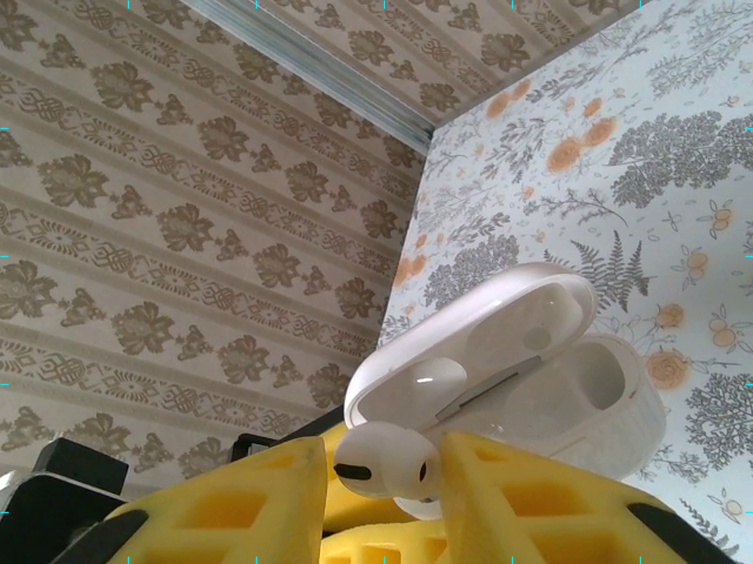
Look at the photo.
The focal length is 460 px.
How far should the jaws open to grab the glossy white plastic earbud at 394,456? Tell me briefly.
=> The glossy white plastic earbud at 394,456: about 0.6 in.
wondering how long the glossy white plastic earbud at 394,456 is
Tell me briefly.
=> around 0.8 in
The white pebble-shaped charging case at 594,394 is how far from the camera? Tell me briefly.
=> I'd estimate 3.7 in.
